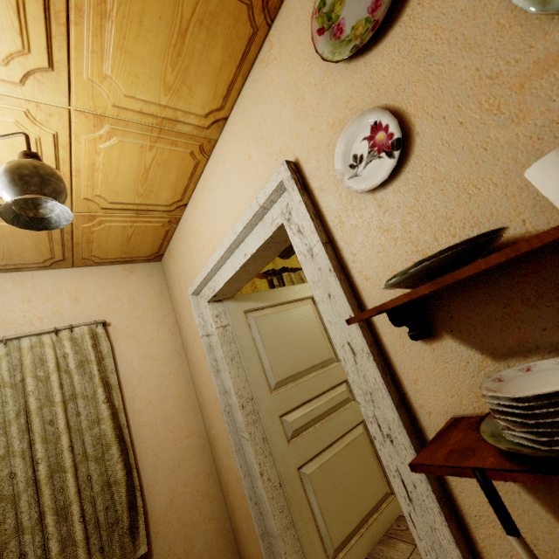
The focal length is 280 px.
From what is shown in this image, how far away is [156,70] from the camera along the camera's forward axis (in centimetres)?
131

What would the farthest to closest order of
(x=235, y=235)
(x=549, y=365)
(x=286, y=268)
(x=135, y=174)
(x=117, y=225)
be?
(x=286, y=268)
(x=117, y=225)
(x=135, y=174)
(x=235, y=235)
(x=549, y=365)

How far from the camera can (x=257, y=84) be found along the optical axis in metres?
1.44

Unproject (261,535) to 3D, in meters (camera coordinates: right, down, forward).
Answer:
(-0.12, 1.71, 1.86)

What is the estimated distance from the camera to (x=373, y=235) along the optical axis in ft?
3.37

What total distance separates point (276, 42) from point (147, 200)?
135cm

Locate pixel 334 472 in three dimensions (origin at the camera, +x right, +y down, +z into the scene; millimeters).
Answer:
(417, 1478, 2135)

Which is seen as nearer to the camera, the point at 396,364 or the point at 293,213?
the point at 396,364

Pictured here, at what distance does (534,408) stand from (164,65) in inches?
71.1

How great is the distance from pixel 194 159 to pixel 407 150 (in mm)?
1448

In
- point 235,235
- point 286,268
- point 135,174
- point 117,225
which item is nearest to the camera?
point 235,235

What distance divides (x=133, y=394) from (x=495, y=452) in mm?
2539

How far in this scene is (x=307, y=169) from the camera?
1.24 metres

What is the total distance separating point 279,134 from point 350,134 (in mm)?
447

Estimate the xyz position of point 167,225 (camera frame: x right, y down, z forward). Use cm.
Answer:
(-99, -48, 247)

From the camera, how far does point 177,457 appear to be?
237 cm

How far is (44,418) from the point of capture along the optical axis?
1976 millimetres

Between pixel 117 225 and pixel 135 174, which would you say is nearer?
pixel 135 174

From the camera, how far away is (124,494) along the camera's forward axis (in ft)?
6.55

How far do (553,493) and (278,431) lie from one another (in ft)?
5.25

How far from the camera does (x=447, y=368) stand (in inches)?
34.7

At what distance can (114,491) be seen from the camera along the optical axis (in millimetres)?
1965

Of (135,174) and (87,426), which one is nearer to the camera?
(135,174)
